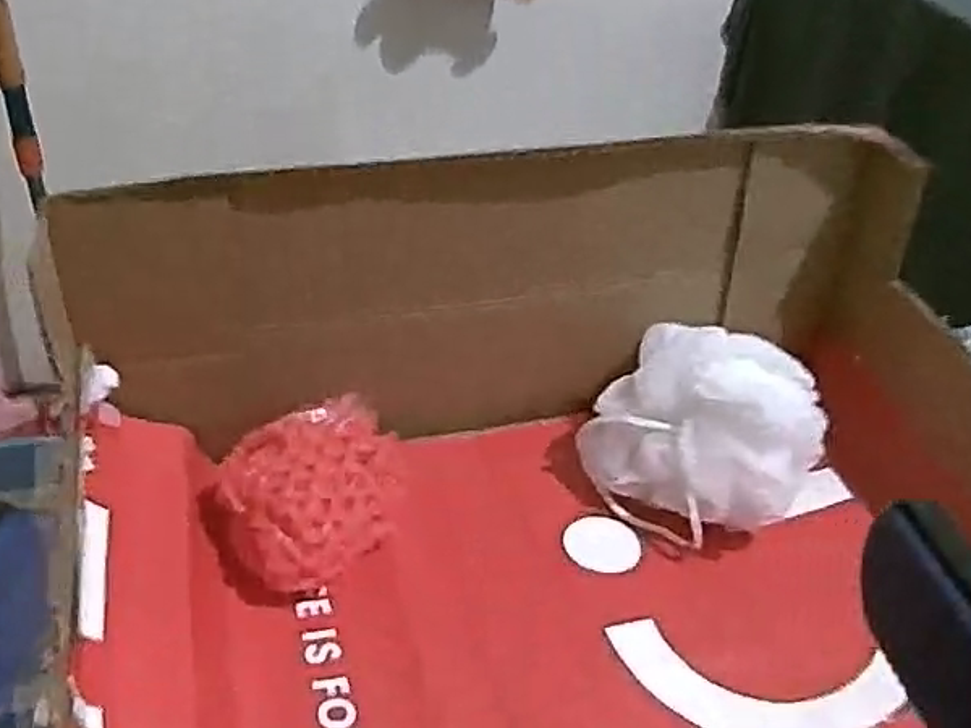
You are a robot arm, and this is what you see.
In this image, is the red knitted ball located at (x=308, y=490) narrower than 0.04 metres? no
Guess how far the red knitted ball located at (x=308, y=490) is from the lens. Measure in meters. 0.353 metres
